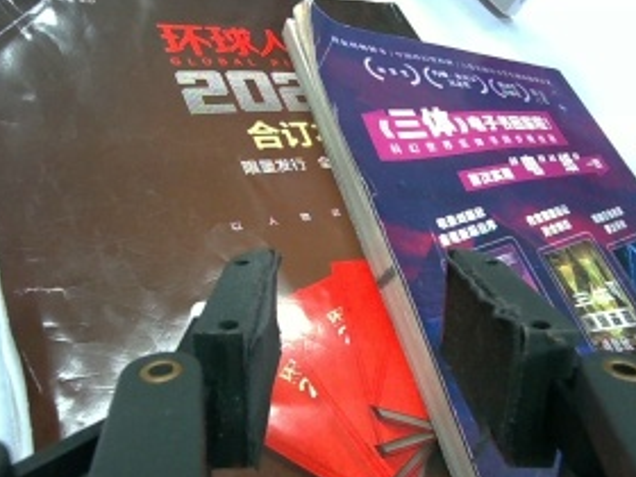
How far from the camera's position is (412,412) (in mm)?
146

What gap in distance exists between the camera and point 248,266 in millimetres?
96

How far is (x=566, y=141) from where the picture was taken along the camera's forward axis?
0.838ft

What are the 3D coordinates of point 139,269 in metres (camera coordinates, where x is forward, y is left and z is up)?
(0.140, 0.051, -0.009)

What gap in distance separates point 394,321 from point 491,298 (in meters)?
0.08

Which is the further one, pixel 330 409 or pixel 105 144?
pixel 105 144

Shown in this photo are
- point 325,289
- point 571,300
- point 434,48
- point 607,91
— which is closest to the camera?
point 325,289

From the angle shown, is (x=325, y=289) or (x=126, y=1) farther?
(x=126, y=1)

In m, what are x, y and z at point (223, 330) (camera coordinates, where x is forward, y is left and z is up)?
(0.074, 0.014, -0.014)

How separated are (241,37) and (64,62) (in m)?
0.07

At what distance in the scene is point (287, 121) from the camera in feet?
0.65

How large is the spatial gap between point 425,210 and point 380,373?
0.07 metres

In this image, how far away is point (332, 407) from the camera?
0.454ft

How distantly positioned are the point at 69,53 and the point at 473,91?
0.18m

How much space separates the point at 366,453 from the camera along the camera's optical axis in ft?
0.44

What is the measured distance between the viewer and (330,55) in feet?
0.69

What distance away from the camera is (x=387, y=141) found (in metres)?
0.20

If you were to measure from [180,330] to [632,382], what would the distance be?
10.7 cm

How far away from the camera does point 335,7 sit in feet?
0.85

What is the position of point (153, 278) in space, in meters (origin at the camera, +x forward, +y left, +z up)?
(0.140, 0.047, -0.011)

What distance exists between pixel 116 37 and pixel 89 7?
0.02m

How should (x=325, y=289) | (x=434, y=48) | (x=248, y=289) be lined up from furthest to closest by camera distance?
(x=434, y=48)
(x=325, y=289)
(x=248, y=289)
